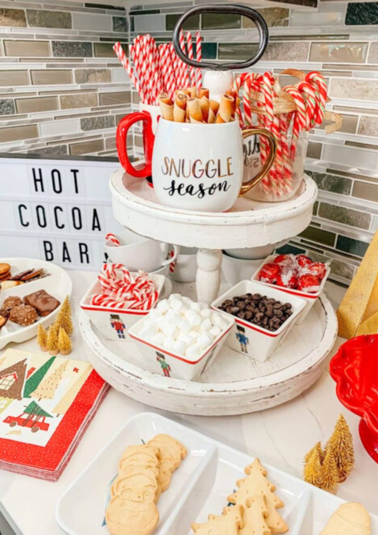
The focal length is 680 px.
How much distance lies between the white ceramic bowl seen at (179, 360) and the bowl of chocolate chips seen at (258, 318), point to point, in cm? 11.1 cm
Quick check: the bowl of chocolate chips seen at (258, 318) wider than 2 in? Yes
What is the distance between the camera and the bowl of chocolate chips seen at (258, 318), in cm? 75.0 cm
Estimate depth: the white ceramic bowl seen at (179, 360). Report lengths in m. 0.695 m
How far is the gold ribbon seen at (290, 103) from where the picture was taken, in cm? 73.2 cm
